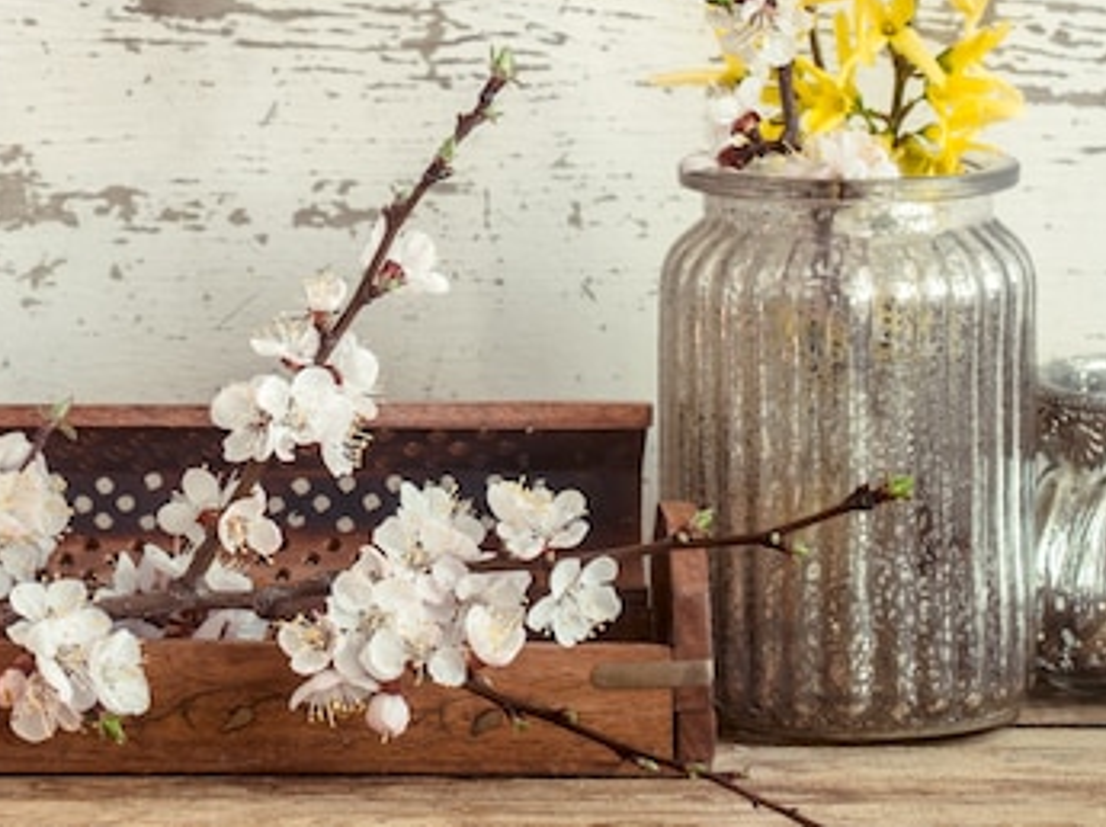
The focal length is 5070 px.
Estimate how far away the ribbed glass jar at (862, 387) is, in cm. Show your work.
Opposite edges: (847, 181), (843, 743)
Real size ≈ 14.2 cm
Size in the image = √((847 − 843)² + (743 − 181)²) = 562 px
Depth = focal length × real size ÷ size in the image = 5070 × 14.2 ÷ 562 = 128.1 cm
